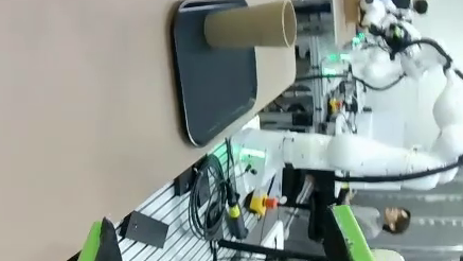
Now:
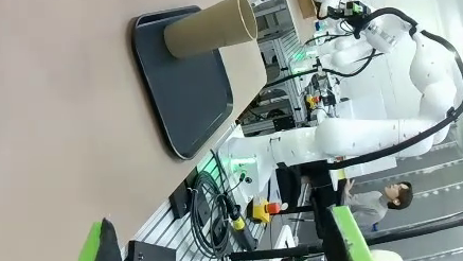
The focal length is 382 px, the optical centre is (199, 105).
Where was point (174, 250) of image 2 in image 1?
[167, 225]
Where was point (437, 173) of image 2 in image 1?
[437, 204]
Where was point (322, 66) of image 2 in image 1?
[353, 73]
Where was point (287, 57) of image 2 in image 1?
[321, 56]
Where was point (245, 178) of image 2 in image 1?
[250, 169]
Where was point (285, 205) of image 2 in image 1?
[284, 198]
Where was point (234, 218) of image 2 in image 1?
[231, 205]
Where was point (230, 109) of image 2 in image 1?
[251, 104]
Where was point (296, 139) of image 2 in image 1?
[309, 144]
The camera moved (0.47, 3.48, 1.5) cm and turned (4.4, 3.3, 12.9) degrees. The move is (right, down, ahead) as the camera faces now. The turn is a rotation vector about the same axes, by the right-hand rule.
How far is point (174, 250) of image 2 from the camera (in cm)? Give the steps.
Same point in image 1: (167, 225)
Lens distortion: too large to triangulate
Depth ≈ 80.9 cm
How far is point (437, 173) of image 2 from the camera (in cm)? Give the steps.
Same point in image 1: (437, 204)
Lens distortion: too large to triangulate
Depth ≈ 439.5 cm
